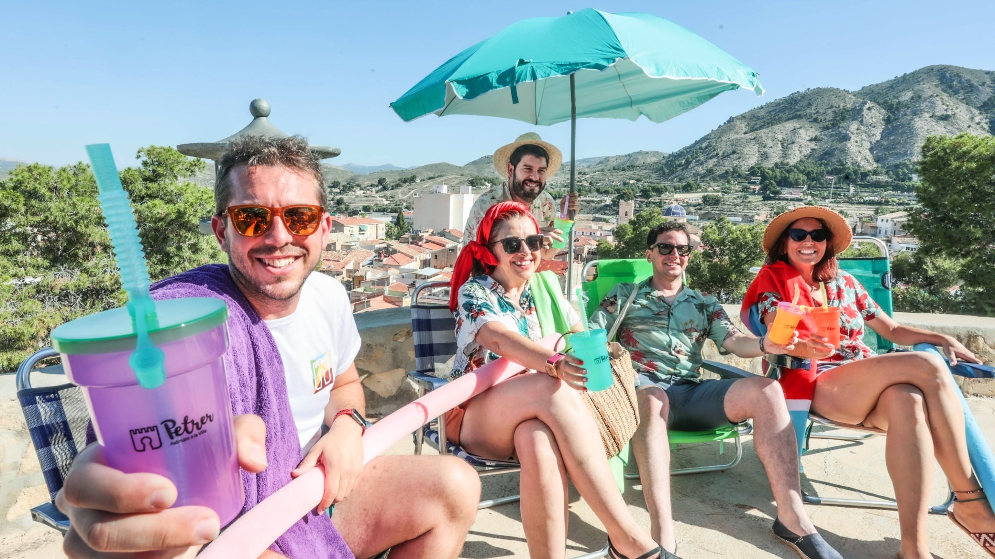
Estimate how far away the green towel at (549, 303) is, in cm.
236.9
